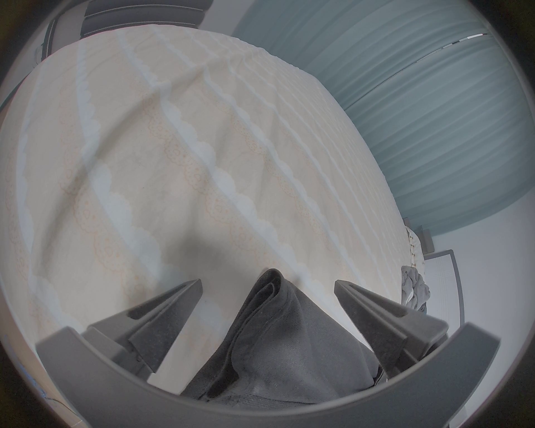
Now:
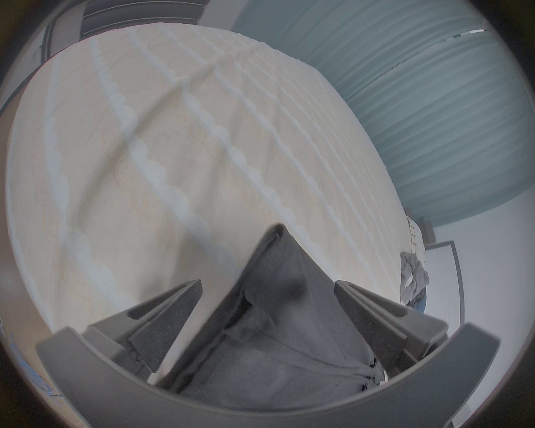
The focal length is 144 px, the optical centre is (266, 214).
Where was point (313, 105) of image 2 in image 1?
[314, 115]
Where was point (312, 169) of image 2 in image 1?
[314, 190]
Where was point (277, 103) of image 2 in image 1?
[275, 112]
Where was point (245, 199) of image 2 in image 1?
[233, 239]
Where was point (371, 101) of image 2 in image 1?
[370, 110]
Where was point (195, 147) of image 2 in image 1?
[170, 172]
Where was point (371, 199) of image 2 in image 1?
[374, 215]
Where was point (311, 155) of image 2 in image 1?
[312, 173]
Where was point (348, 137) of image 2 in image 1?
[349, 148]
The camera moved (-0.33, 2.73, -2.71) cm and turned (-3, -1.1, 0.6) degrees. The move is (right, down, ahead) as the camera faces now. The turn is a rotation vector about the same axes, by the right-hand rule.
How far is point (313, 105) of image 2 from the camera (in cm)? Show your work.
Match in image 1: (314, 115)
Lens distortion: too large to triangulate
Depth ≈ 33.0 cm
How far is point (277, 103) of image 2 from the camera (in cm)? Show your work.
Match in image 1: (275, 112)
Lens distortion: too large to triangulate
Depth ≈ 22.1 cm
